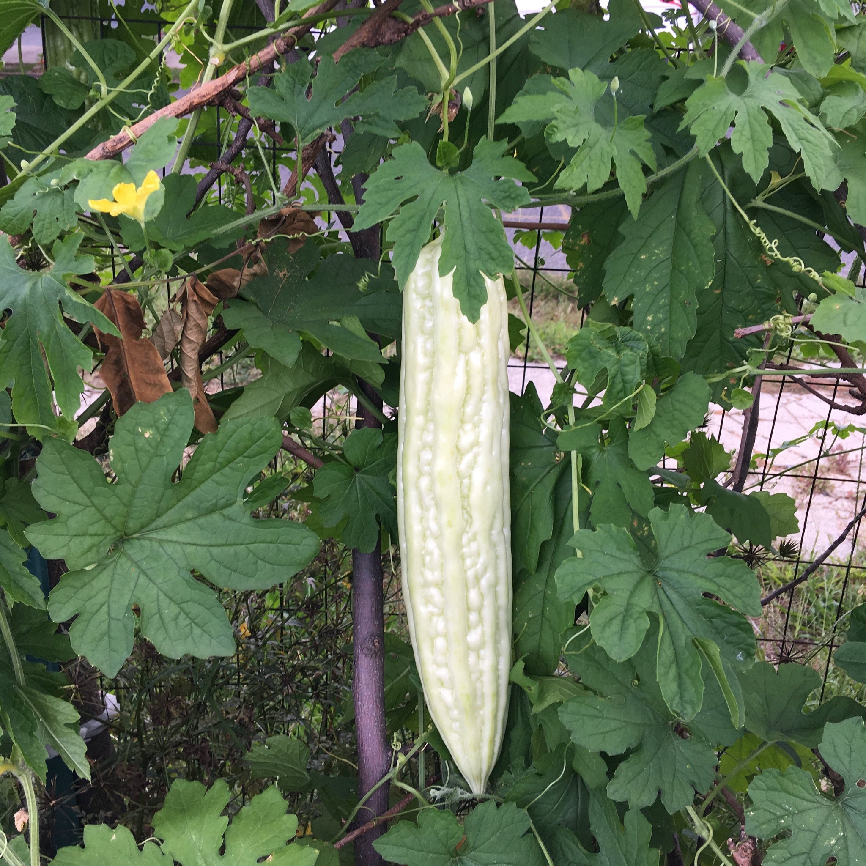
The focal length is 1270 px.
The thin green stem at pixel (560,382) lies at roughly 0.697 m from the camera.
The image puts the white bitter melon fruit at a depth of 0.678 m.
The green lobed leaf at pixel (159,532) lies at roughly 0.654 m from the camera.
The spot at pixel (214,563) sits 0.646 m from the camera.
The direct distance between the spot at pixel (189,626) and the spot at pixel (214,563) works out to 0.034 m.
The camera is separated from the spot at pixel (484,617) by 0.695 m.
In this image, the depth of the dried brown leaf at pixel (191,346) is roughly 0.692 m.
